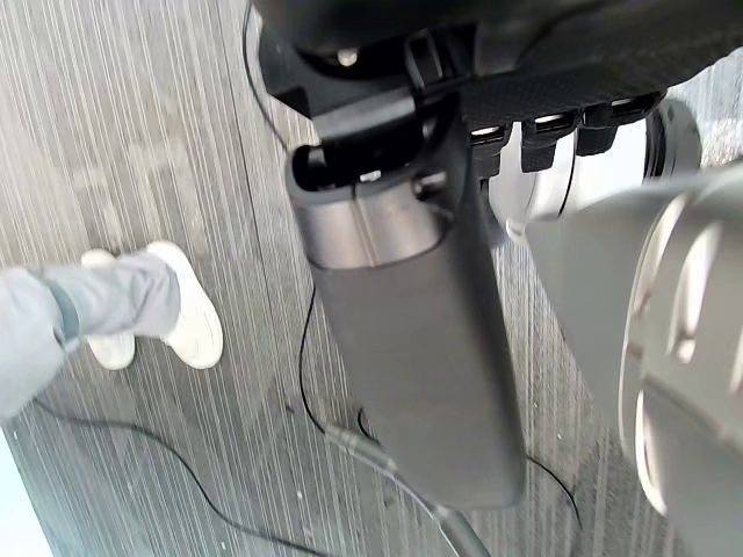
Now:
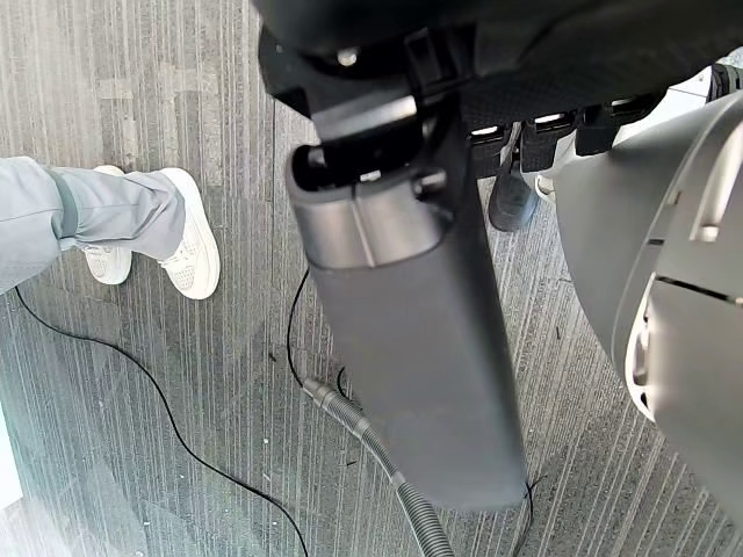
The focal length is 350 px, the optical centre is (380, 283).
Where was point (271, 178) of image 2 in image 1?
[255, 235]
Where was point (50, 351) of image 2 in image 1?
[71, 442]
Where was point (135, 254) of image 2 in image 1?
[137, 336]
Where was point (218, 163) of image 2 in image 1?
[202, 230]
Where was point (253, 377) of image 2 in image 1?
[275, 433]
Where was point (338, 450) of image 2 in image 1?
[373, 492]
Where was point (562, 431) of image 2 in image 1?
[589, 431]
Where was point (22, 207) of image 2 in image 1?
[18, 323]
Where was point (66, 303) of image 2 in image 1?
[78, 393]
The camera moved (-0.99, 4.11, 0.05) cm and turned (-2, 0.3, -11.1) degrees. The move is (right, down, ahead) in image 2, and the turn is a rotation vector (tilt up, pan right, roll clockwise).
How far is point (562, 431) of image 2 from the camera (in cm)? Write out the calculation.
Match in image 1: (589, 431)
Lens distortion: small
With the camera's turn undone = (589, 431) rotated by (2, -0.3, 11.1) degrees = (553, 453)
Disparity in y = 453 - 431 = 22 px
Pixels from centre = 453 - 283 = 170 px
Depth = (focal length × move down - pixels from centre × move ahead) / disparity = (350 × 4.11 - 170 × 0.05) / 22 = (1438.5 - 8.5) / 22 = 1430 / 22 = 65.0 cm
